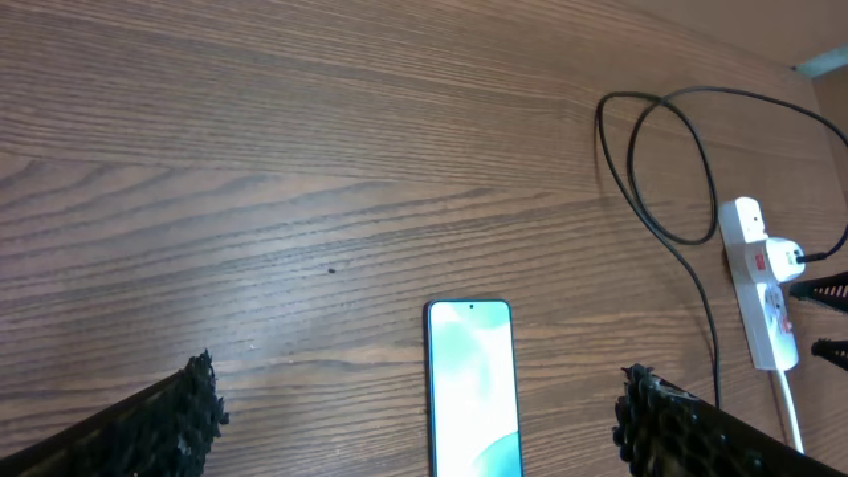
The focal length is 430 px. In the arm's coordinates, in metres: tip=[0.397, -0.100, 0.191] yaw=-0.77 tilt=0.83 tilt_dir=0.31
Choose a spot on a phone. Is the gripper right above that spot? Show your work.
Phone: at (475, 435)
Spot straight below the gripper: (273, 364)
Gap right in the picture ≈ 0.144 m
Gap up in the picture ≈ -0.050 m
Picture right, in the arm's axes = (cos(yaw), sin(yaw)) = (cos(-0.77), sin(-0.77)) = (0.718, -0.696)
Picture up, in the arm's axes = (-sin(yaw), cos(yaw)) = (0.696, 0.718)
Move = gap right × picture right + gap up × picture up = 0.144 × (0.718, -0.696) + (-0.050) × (0.696, 0.718) = (0.069, -0.136) m
Goal = tip + move = (0.397, -0.100) + (0.069, -0.136) = (0.466, -0.236) m
Distance to move = √(0.069² + (-0.136)²) = 0.153 m
Lined up (within 0.02 m)? 0.153 ≥ 0.02, so no
